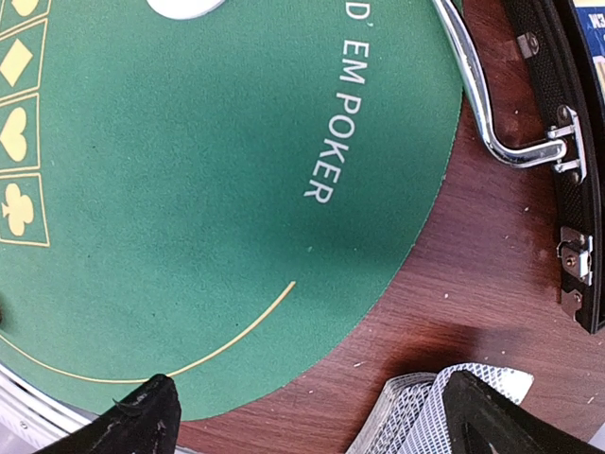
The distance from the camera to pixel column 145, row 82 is 12.3 cm.
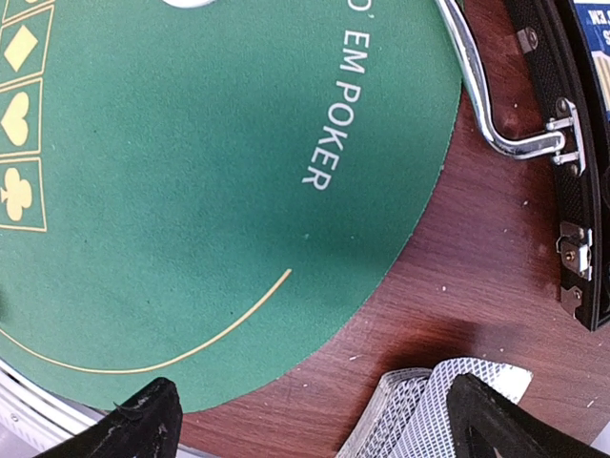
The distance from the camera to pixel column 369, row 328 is 15.3 cm.
